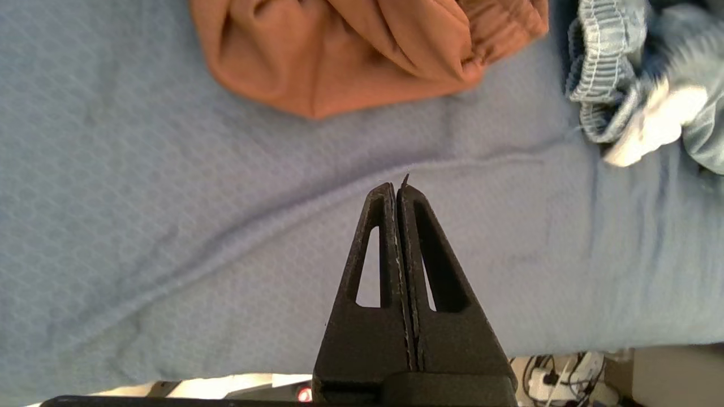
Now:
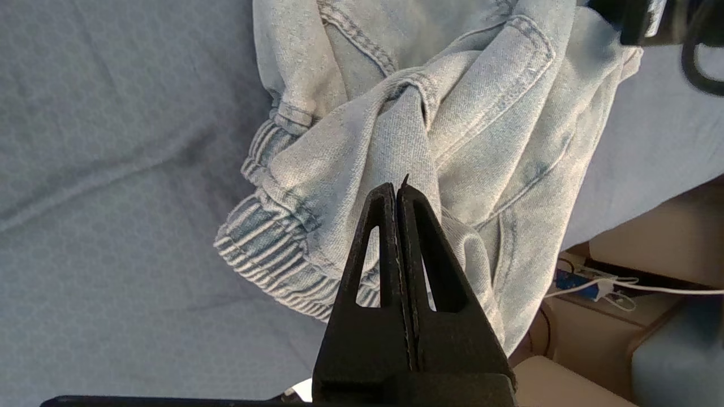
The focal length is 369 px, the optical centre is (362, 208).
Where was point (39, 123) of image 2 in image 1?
[506, 114]
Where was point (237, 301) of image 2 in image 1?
[541, 260]
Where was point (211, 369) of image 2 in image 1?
[511, 300]
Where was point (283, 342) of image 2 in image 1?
[548, 304]
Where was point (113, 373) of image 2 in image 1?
[473, 273]
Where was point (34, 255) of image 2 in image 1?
[477, 181]
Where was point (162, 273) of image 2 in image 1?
[518, 222]
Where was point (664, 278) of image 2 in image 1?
out of view
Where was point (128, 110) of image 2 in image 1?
[539, 123]
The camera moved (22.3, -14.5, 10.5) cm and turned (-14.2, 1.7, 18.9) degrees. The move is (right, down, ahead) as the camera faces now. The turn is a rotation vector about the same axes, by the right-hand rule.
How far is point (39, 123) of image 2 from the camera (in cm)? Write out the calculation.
Match in image 1: (506, 114)
Lens distortion: small
With the camera's turn undone = (506, 114) rotated by (14.2, -1.7, -18.9) degrees = (452, -36)
Shift in x = 452 - 39 = 413 px
Pixels from centre = 452 - 362 = 90 px
Depth = (focal length * move right - pixels from centre * move ahead) / shift = (369 * 22.3 - 90 * 10.5) / 413 = (8228.7 - 945) / 413 = 7283.7 / 413 = 17.6 cm
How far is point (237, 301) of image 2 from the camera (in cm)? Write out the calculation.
Match in image 1: (541, 260)
Lens distortion: small
With the camera's turn undone = (541, 260) rotated by (14.2, -1.7, -18.9) degrees = (523, 110)
Shift in x = 523 - 237 = 286 px
Pixels from centre = 523 - 362 = 161 px
Depth = (focal length * move right - pixels from centre * move ahead) / shift = (369 * 22.3 - 161 * 10.5) / 286 = (8228.7 - 1690.5) / 286 = 6538.2 / 286 = 22.9 cm
